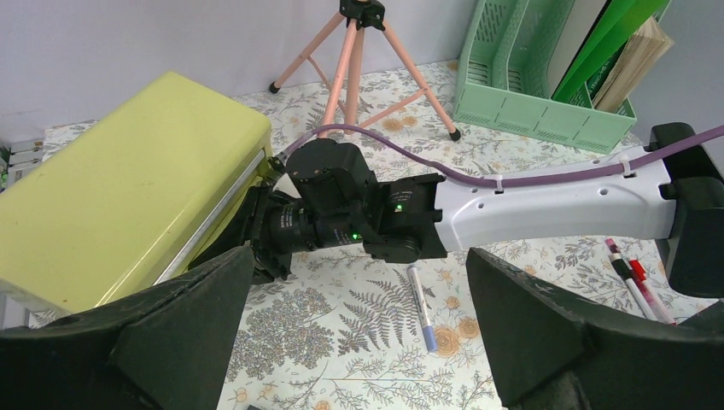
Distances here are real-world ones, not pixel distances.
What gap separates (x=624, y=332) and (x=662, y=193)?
271 mm

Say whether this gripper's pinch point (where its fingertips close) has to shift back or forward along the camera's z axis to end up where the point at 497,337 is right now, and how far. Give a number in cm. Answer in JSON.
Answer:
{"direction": "back", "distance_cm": 3.4}

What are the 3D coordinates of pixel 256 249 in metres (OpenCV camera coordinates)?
(-0.113, 0.043, 0.386)

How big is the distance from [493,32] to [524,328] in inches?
35.01

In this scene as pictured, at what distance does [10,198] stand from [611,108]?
93.4 cm

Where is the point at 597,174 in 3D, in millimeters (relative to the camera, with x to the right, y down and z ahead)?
(186, -27, 290)

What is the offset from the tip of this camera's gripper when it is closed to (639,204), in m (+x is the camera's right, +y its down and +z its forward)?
(0.208, -0.022, 0.122)

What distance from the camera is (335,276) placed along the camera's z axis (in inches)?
20.42

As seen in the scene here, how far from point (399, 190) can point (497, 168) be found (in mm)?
380

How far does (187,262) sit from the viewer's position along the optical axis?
35.9 cm

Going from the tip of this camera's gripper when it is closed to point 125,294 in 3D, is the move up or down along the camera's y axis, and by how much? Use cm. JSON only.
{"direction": "down", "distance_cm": 5.0}

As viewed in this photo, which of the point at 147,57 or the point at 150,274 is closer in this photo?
the point at 150,274

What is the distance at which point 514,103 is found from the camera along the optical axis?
70.2cm

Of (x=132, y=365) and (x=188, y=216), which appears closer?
(x=132, y=365)

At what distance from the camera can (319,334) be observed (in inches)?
18.40

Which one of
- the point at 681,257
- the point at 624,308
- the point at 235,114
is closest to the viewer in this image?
the point at 681,257

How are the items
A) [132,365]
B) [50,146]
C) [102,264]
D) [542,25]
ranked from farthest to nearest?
[542,25] > [50,146] > [102,264] > [132,365]

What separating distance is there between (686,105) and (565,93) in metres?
0.275

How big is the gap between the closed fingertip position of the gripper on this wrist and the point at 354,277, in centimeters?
38.1

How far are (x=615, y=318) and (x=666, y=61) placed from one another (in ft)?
3.001

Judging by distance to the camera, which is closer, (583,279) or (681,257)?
(681,257)

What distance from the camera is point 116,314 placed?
77 millimetres

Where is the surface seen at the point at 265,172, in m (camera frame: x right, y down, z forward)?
(-0.126, -0.046, 0.468)

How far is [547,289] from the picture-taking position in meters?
0.097

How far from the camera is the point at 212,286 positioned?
108 mm

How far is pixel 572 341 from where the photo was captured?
75 mm

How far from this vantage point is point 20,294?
0.932 feet
